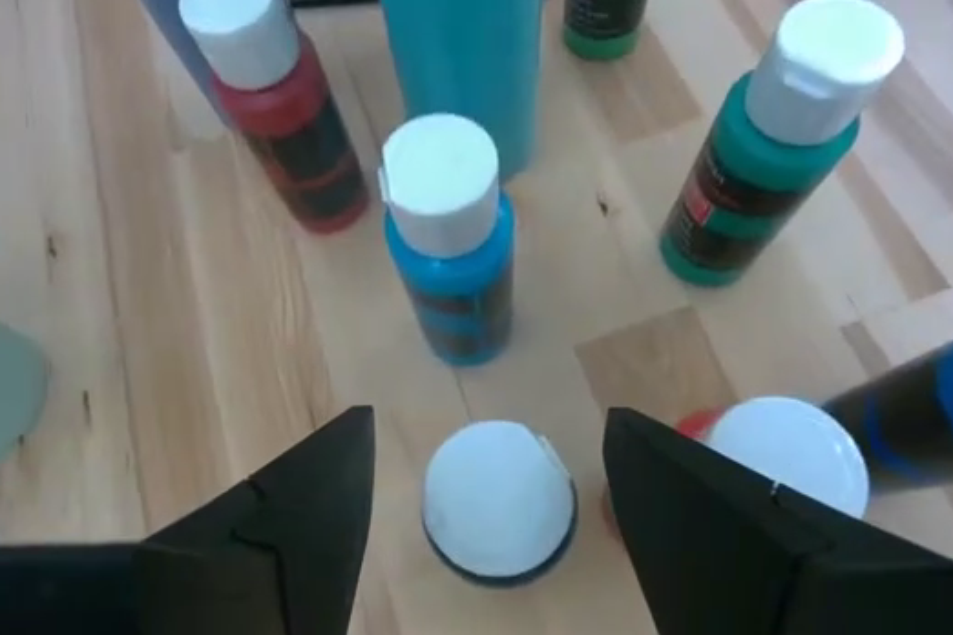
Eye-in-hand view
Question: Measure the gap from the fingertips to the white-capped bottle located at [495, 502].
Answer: 1.4 cm

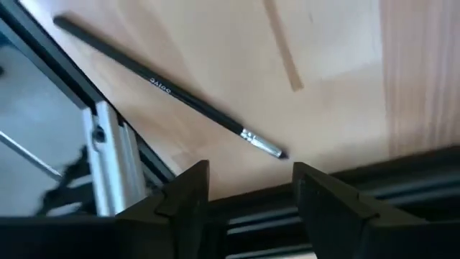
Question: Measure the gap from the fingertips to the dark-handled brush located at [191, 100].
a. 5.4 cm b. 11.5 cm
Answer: a

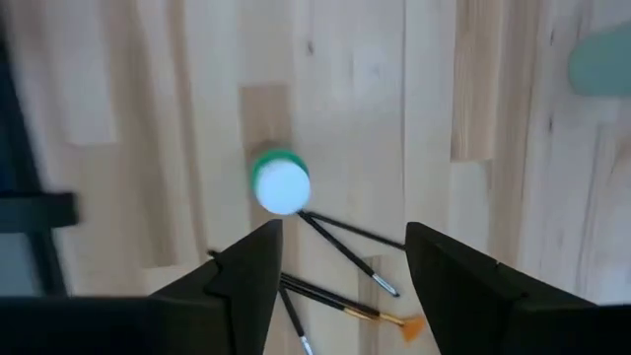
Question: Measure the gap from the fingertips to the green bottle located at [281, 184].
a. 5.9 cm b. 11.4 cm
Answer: a

